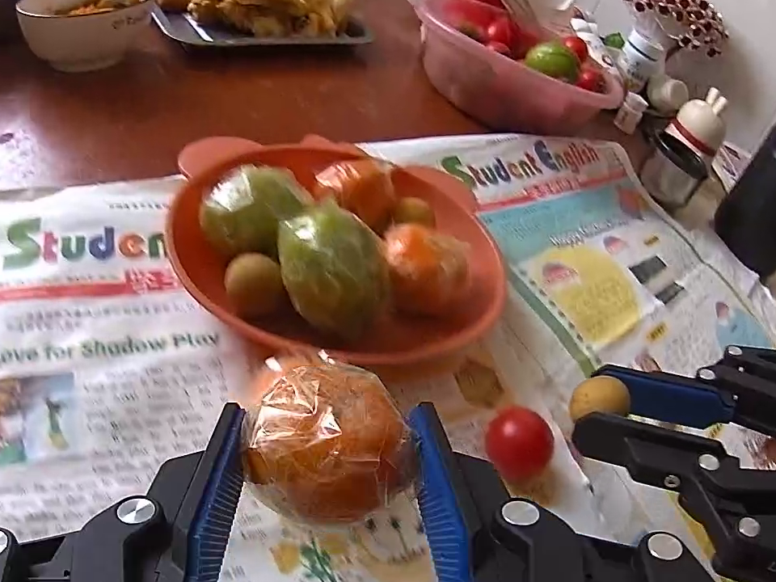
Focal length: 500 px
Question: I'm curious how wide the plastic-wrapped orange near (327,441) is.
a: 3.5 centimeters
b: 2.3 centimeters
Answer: a

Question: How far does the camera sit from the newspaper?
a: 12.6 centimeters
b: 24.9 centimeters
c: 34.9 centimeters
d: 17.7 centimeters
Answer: d

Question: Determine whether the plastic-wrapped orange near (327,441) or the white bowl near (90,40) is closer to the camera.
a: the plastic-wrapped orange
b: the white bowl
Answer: a

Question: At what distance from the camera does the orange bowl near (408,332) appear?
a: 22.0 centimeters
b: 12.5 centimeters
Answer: a

